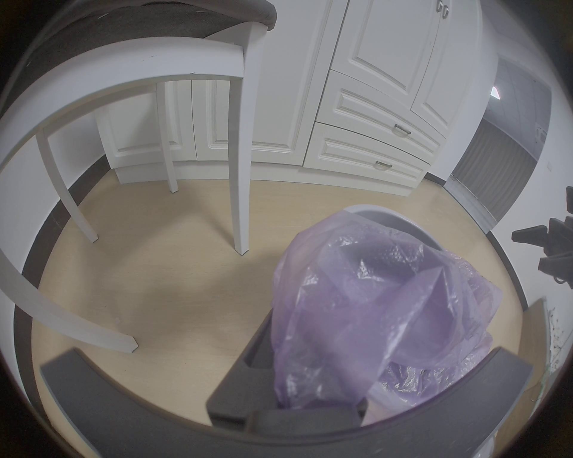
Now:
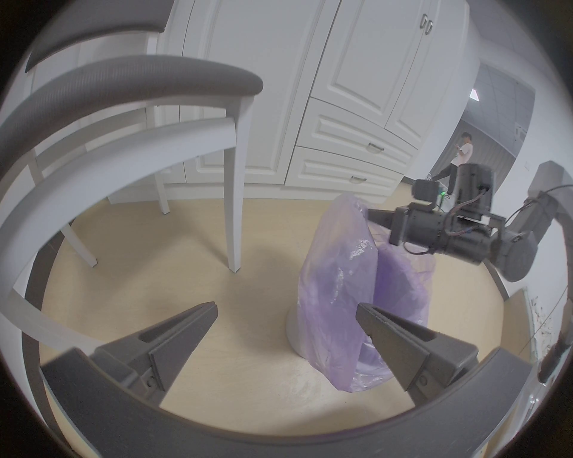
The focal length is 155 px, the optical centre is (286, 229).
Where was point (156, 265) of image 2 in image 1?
[156, 243]
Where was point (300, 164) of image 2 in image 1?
[320, 143]
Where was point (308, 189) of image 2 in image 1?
[329, 173]
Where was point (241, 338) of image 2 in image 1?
[240, 333]
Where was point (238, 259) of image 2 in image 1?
[245, 240]
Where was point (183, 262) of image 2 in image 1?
[185, 241]
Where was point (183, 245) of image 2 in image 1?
[188, 223]
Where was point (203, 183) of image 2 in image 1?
[214, 161]
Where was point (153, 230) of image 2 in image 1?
[159, 208]
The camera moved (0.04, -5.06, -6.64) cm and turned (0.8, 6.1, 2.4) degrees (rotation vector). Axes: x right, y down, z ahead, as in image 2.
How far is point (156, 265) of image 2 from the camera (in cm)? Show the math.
Match in image 1: (156, 243)
Lens distortion: too large to triangulate
Depth by eye ≈ 36.5 cm
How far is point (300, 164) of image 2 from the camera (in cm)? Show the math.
Match in image 1: (320, 143)
Lens distortion: too large to triangulate
Depth by eye ≈ 60.9 cm
